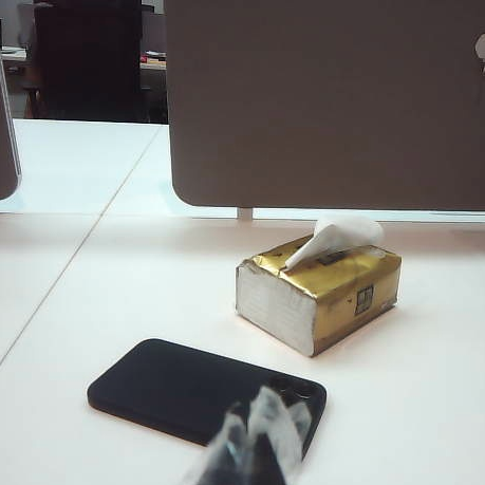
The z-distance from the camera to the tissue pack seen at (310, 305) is 39.2 cm.
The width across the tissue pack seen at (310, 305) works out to 9.0 cm.
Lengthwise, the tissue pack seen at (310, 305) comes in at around 15.5 cm.
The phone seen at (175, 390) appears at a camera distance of 34.9 cm.
